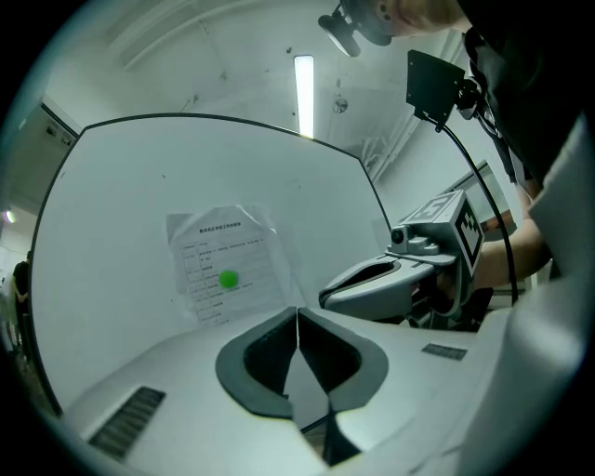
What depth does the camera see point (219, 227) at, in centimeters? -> About 23.5 centimeters
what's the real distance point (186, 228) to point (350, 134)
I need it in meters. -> About 3.187 meters
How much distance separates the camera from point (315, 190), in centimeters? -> About 39.0 centimeters
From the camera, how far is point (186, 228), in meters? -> About 0.206 meters
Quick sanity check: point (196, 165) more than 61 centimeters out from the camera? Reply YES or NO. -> NO
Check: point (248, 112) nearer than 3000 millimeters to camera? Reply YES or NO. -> YES
